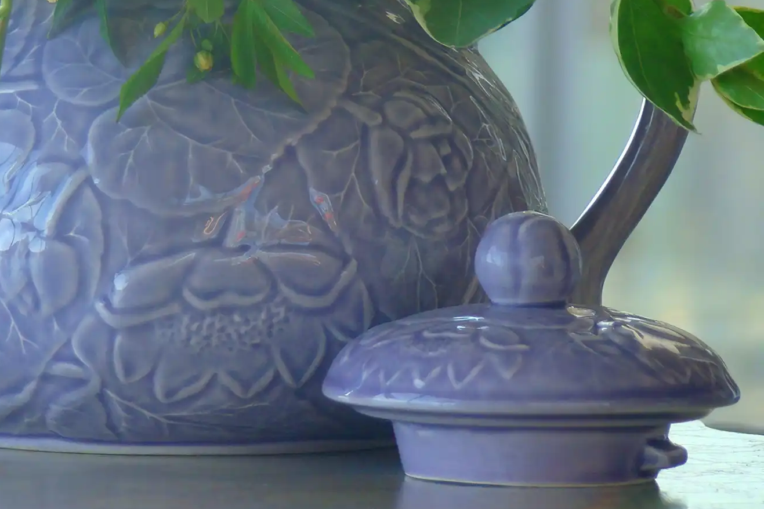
**Going by depth from the camera, is the teapot handle the nearer one relative to the teapot lid?**
nope

**How far does the camera sit from the green leafy branch at [209, 10]? A rough figure will do.**
455 millimeters

**Depth of the lavender ceramic teapot from the viewer? A rough figure will do.**
459 millimeters

**How far off is the spot at [21, 335] from whoever took this picture? A rough figure will do.**
469 millimeters

